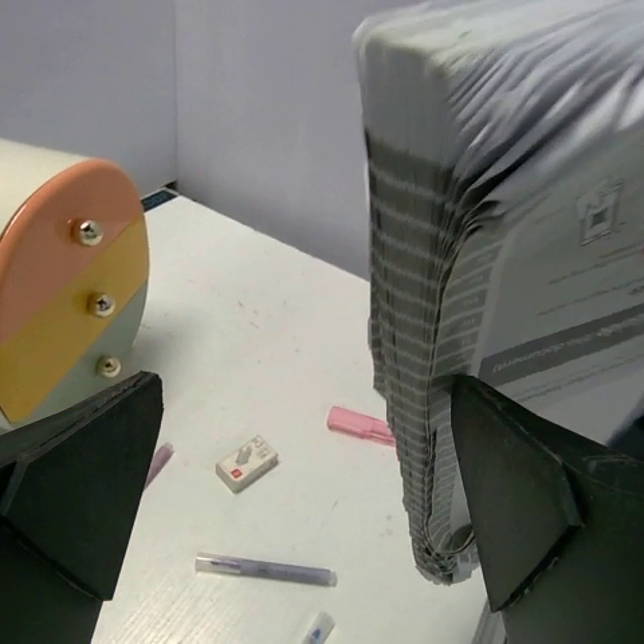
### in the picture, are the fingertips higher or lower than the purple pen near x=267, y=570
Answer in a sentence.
The fingertips are higher in the picture.

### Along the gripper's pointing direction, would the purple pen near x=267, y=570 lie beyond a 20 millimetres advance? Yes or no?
yes

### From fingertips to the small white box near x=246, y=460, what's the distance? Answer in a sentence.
It measures 383 millimetres.

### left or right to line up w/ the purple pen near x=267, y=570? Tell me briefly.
Left, no doubt.

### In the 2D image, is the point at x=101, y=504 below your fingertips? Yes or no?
Yes.

